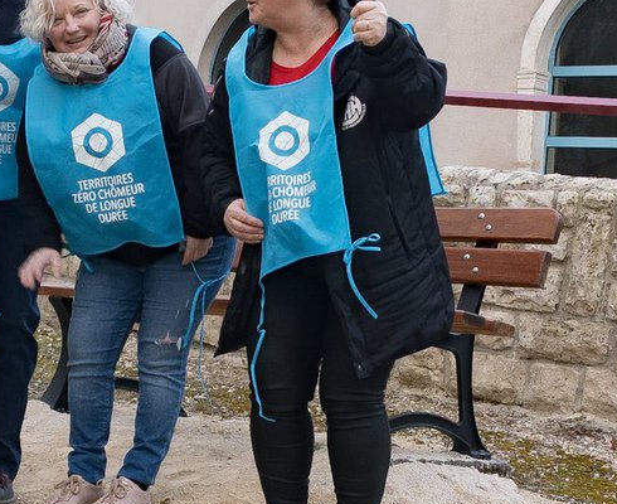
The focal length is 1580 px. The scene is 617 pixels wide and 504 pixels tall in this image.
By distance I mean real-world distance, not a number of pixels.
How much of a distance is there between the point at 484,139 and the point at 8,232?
752 centimetres

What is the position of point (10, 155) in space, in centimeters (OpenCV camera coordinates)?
(-87, -28, 456)

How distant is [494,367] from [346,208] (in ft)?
9.14

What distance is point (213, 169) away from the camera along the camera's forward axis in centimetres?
422

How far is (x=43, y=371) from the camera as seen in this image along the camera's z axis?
6.91 m

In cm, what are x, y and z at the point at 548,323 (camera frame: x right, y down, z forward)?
(96, 29, 647)

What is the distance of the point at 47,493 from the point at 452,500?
1.25 metres

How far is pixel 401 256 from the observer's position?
3.99 m

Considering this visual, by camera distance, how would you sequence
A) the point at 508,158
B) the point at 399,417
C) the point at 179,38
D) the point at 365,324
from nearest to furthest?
the point at 365,324, the point at 399,417, the point at 508,158, the point at 179,38

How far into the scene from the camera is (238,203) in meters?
4.12

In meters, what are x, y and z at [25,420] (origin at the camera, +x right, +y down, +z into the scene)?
(-1.05, 0.63, 5.83)

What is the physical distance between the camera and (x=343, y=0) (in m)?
4.03

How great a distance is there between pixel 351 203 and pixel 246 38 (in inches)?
21.7

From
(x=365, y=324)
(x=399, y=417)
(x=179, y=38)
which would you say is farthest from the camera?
(x=179, y=38)

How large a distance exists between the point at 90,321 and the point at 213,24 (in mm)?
10045

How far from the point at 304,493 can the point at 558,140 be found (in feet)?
25.2

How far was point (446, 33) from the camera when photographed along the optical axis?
12105mm

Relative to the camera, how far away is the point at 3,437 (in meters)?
4.73

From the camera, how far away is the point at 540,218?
5.67 metres

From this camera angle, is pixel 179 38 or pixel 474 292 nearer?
pixel 474 292

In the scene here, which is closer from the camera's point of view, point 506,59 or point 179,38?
point 506,59

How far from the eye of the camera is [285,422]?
4142 millimetres

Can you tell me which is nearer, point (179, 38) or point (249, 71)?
point (249, 71)
